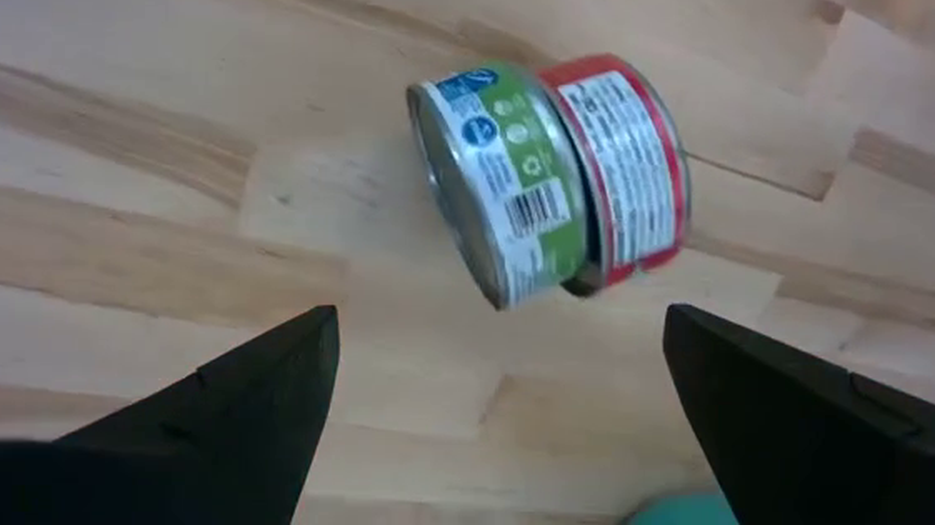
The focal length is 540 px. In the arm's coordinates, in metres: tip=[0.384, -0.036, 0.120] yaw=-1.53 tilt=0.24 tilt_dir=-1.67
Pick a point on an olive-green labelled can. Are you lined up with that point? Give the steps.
Olive-green labelled can: at (494, 142)
Going straight down, the gripper lands at: (408, 162)
Offset right in the picture ~ 0.014 m
Offset up in the picture ~ 0.024 m
Picture right, in the arm's axes = (cos(yaw), sin(yaw)) = (cos(-1.53), sin(-1.53)) = (0.041, -0.999)
Picture up, in the arm's axes = (-sin(yaw), cos(yaw)) = (0.999, 0.041)
Move = offset right * picture right + offset up * picture up = 0.014 * (0.041, -0.999) + 0.024 * (0.999, 0.041) = (0.025, -0.013) m
Goal = tip + move = (0.384, -0.036) + (0.025, -0.013) = (0.409, -0.049) m
Length of the move = sqrt(0.025**2 + (-0.013)**2) = 0.028 m
Lined up (within 0.02 m)? 0.028 >= 0.02, so no
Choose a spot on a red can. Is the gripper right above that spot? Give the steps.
Red can: at (612, 110)
Going straight down, the gripper lands at: (408, 162)
Offset right in the picture ~ 0.054 m
Offset up in the picture ~ 0.031 m
Picture right, in the arm's axes = (cos(yaw), sin(yaw)) = (cos(-1.53), sin(-1.53)) = (0.041, -0.999)
Picture up, in the arm's axes = (-sin(yaw), cos(yaw)) = (0.999, 0.041)
Move = offset right * picture right + offset up * picture up = 0.054 * (0.041, -0.999) + 0.031 * (0.999, 0.041) = (0.033, -0.053) m
Goal = tip + move = (0.384, -0.036) + (0.033, -0.053) = (0.417, -0.089) m
Length of the move = sqrt(0.033**2 + (-0.053)**2) = 0.062 m
Lined up (within 0.02 m)? 0.062 >= 0.02, so no
